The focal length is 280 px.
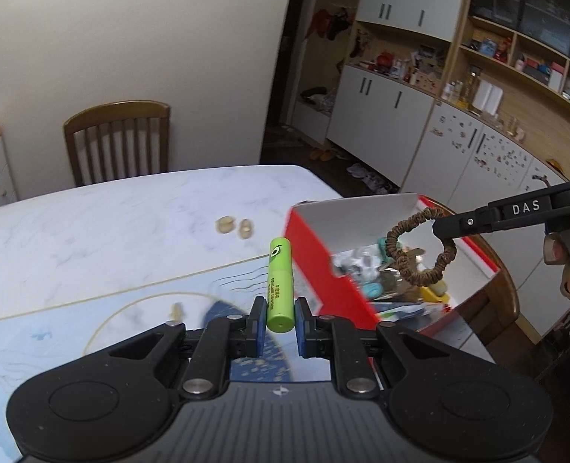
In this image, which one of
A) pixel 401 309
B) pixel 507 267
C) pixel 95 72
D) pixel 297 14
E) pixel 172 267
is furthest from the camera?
pixel 297 14

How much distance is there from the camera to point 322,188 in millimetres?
641

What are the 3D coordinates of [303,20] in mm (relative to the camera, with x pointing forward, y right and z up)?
(2425, 212, 2316)

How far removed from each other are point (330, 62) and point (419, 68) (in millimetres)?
1035

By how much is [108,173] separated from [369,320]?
47.30 inches

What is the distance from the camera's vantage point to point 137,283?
0.342m

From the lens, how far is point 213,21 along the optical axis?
0.908m

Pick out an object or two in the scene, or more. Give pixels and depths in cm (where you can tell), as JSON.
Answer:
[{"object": "marble table", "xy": [115, 219], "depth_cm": 42.6}, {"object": "red box", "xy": [312, 257], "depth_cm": 32.6}, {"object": "lime-green tube", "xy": [280, 286], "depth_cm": 15.2}, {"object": "wooden chair", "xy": [118, 141], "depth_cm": 98.9}, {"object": "scrunchie", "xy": [419, 245]}]

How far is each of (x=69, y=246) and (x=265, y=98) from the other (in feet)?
3.930

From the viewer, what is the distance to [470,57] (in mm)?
1450

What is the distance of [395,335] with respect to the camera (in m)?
0.084

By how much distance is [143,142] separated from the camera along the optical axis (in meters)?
1.050

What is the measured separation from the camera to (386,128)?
2.085m

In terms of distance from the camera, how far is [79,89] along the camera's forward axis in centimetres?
77.9

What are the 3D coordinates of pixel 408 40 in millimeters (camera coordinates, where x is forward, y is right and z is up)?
(1924, 1127, 1750)

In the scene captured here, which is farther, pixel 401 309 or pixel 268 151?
pixel 268 151

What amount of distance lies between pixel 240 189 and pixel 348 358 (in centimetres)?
52.5

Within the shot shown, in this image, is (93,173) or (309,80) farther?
(309,80)
